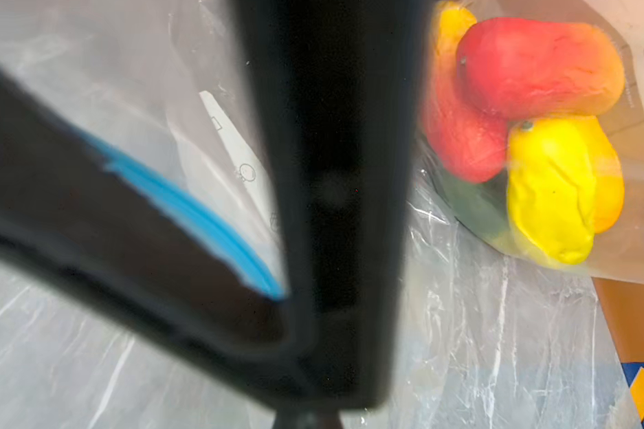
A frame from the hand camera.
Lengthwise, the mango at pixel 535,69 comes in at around 94 millimetres.
